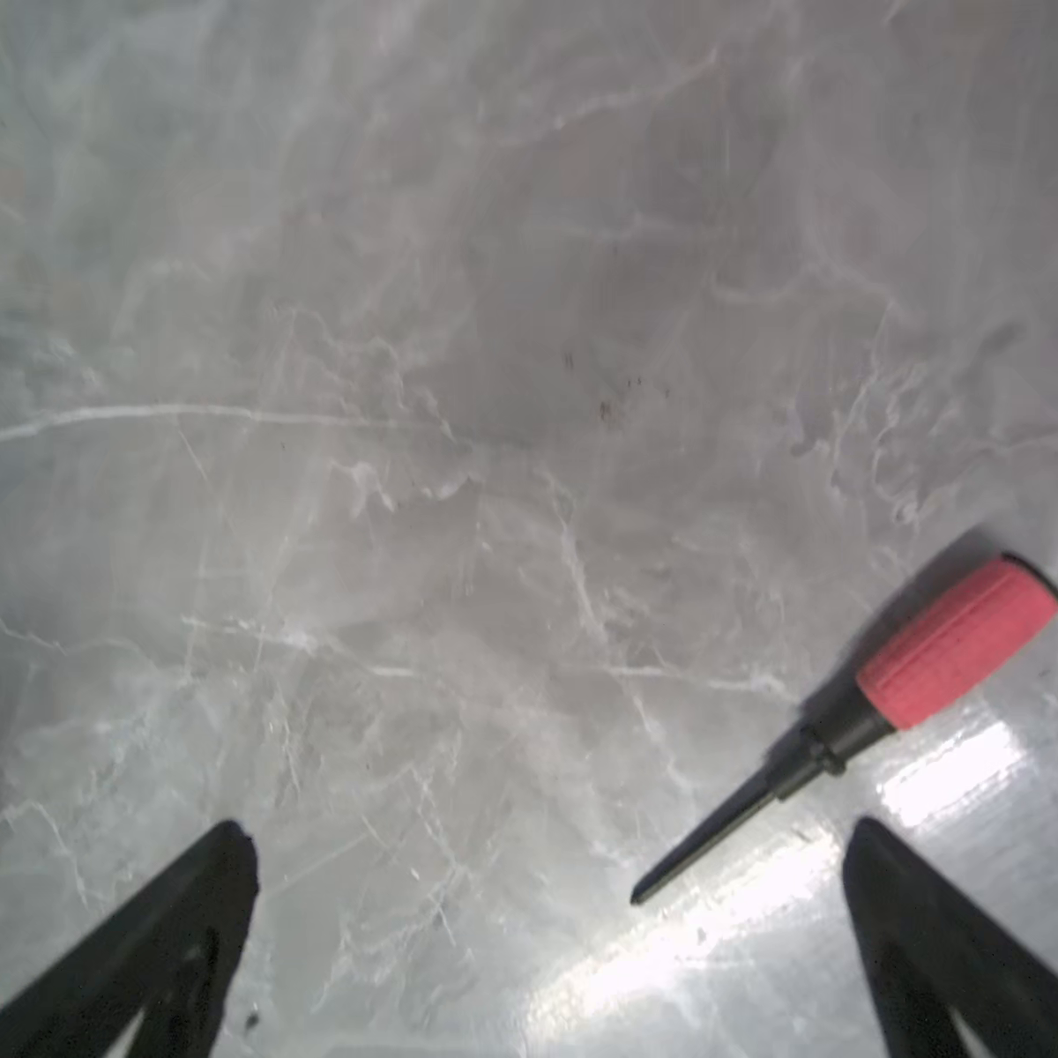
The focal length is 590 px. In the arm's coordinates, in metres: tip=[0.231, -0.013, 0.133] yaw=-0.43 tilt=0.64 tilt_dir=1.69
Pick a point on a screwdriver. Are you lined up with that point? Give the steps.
Screwdriver: pixel (941, 654)
Going straight down, the gripper lands at: (650, 698)
Error right in the image: about 0.082 m
Error up in the image: about 0.022 m
Image right, in the arm's axes = (cos(yaw), sin(yaw)) = (cos(-0.43), sin(-0.43)) = (0.909, -0.417)
Image up, in the arm's axes = (-sin(yaw), cos(yaw)) = (0.417, 0.909)
Move = error right * image right + error up * image up = 0.082 * (0.909, -0.417) + 0.022 * (0.417, 0.909) = (0.084, -0.014) m
Target = tip + move = (0.231, -0.013) + (0.084, -0.014) = (0.315, -0.027) m
Length of the move = sqrt(0.084^2 + (-0.014)^2) = 0.085 m
Lined up (within 0.02 m)? 0.085 >= 0.02, so no
